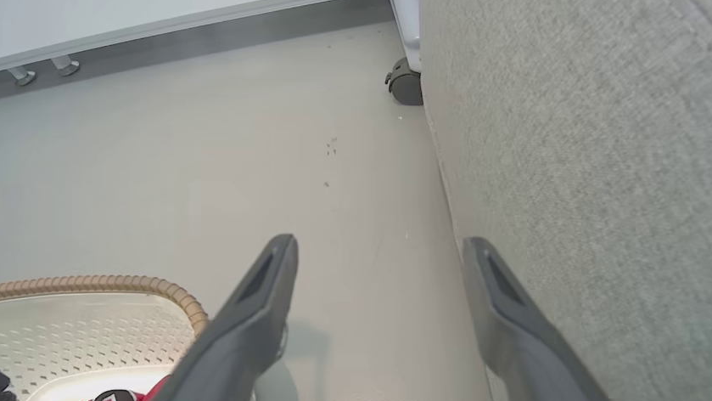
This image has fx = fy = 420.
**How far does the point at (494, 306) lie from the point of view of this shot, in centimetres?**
Around 8.3 cm.

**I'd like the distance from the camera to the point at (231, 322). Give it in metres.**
Approximately 0.081 m.

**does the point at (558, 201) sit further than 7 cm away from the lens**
Yep

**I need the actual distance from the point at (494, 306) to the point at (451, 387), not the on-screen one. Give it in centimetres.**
My estimate is 32.1 cm.

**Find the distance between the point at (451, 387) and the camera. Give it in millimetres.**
About 363 mm from the camera.

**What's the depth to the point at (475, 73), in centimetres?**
Somewhere near 20.9 cm.

